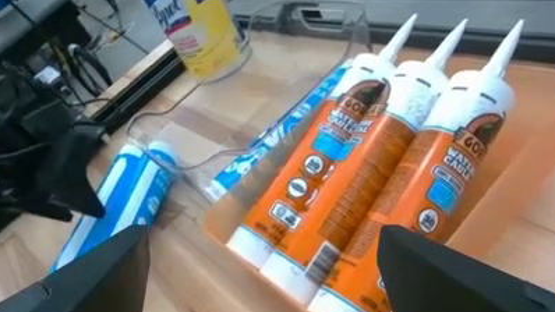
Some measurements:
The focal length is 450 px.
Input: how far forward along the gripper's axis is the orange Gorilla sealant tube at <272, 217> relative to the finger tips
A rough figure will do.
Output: Roughly 9 inches.
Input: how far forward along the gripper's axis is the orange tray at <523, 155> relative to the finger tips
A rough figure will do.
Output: Roughly 7 inches.
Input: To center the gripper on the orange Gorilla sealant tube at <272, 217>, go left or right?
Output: Right, I think.
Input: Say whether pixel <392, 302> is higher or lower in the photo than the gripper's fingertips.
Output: Pixel <392, 302> is lower in the photo.
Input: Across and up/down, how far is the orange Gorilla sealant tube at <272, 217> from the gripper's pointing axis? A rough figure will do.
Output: Move the gripper 1 inch to the right and 5 inches down.
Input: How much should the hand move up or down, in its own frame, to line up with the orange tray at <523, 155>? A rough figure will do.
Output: For the arm to point straight at the orange tray at <523, 155>, its up/down shift in the gripper's frame is 2 inches down.
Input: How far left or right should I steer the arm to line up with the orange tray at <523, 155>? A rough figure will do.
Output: 7 inches to the right, more or less.
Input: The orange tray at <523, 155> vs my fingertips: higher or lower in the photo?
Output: In the photo, the orange tray at <523, 155> appears higher than the fingertips.
